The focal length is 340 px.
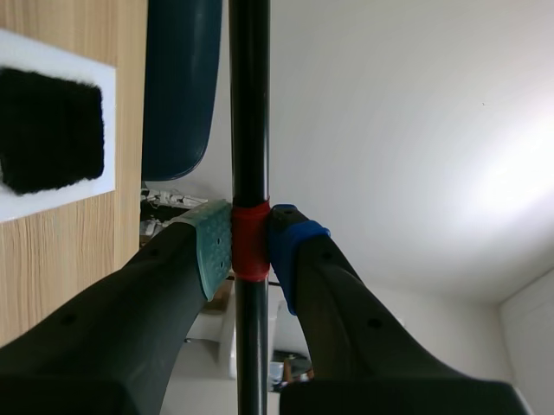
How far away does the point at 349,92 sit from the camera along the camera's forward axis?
52.41 inches

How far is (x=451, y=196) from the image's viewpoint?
1.673 m

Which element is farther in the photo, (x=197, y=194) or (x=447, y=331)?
(x=447, y=331)

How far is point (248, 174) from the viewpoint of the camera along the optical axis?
4.50 inches

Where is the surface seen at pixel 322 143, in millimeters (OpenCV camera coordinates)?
(178, -276, 1513)

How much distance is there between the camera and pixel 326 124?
144.0cm

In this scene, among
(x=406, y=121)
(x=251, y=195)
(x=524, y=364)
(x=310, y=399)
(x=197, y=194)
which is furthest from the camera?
(x=524, y=364)

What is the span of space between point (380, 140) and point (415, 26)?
1.530 ft

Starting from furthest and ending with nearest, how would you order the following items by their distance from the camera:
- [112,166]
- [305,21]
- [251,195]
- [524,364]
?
1. [524,364]
2. [305,21]
3. [112,166]
4. [251,195]

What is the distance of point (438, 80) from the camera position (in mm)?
1264

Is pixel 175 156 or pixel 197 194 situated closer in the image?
pixel 175 156

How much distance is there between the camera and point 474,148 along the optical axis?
1.461m

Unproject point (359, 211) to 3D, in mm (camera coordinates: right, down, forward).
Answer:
(410, 30, 1803)

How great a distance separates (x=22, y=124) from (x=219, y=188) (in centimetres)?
161.3

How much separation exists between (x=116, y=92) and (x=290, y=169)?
48.87 inches

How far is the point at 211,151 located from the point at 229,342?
114.7cm

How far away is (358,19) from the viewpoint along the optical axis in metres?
1.142

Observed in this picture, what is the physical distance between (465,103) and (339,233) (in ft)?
3.089

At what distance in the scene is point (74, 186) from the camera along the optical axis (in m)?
0.256

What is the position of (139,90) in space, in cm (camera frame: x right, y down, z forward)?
(-20.5, -16.6, 48.4)

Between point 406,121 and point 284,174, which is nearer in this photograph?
point 406,121

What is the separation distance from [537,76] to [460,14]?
1.300ft

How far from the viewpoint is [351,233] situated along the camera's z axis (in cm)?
195.1
